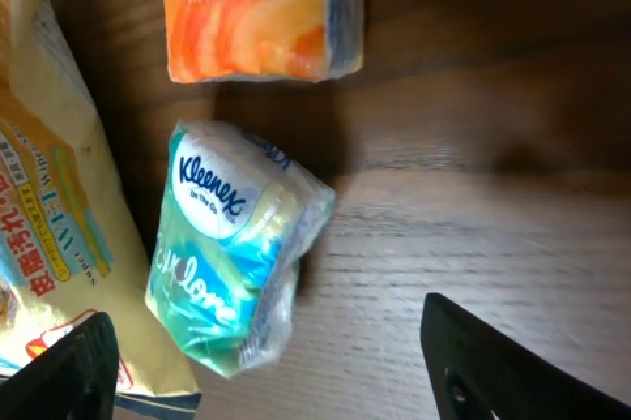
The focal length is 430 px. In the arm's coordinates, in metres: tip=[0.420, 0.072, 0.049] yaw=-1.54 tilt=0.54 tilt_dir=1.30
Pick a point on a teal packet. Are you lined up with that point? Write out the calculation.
Teal packet: pixel (247, 205)
Going straight down, the gripper lands at: (343, 245)
Error right in the picture ~ -0.015 m
Error up in the picture ~ 0.022 m
Picture right, in the arm's axes = (cos(yaw), sin(yaw)) = (cos(-1.54), sin(-1.54)) = (0.031, -1.000)
Picture up, in the arm's axes = (-sin(yaw), cos(yaw)) = (1.000, 0.031)
Move = error right * picture right + error up * picture up = -0.015 * (0.031, -1.000) + 0.022 * (1.000, 0.031) = (0.022, 0.016) m
Goal = tip + move = (0.420, 0.072) + (0.022, 0.016) = (0.442, 0.088) m
Distance to move = sqrt(0.022**2 + 0.016**2) = 0.027 m
Lined up (within 0.02 m)? 0.027 >= 0.02, so no
